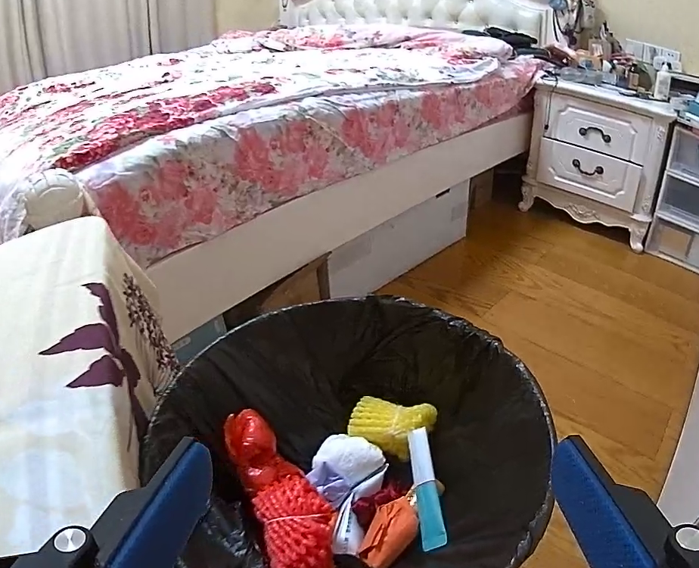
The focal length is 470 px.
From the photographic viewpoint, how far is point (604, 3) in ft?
4.975

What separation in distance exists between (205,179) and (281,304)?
38.6 cm

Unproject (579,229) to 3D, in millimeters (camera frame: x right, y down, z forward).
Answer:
(889, -224, 1662)

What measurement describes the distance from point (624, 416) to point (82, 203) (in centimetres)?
115.4

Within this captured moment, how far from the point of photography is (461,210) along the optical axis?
1.542 meters

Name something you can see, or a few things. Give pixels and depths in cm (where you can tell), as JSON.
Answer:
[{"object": "small orange wrapper", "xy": [389, 529], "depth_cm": 29.5}, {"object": "red mesh net", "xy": [290, 525]}, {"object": "bed", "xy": [246, 132], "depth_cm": 79.9}, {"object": "trash bin", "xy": [479, 351], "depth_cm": 34.2}, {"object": "yellow foam net", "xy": [389, 421]}, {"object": "white-and-teal tube", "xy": [426, 493], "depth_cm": 30.5}]

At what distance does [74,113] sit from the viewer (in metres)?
0.971

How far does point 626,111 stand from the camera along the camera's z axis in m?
1.322

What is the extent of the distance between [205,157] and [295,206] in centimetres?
25.1

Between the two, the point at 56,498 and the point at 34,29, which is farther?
the point at 34,29

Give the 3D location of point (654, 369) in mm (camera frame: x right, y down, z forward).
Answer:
(797, 214, 1020)

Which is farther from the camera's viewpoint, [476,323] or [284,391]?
[476,323]

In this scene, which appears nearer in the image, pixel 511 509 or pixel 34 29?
pixel 511 509

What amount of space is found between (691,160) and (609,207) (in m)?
0.371

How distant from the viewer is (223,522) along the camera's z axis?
27.5 cm

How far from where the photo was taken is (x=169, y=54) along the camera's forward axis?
205.4 cm

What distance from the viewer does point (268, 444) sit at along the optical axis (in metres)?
0.321

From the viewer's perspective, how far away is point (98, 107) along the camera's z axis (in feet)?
2.961
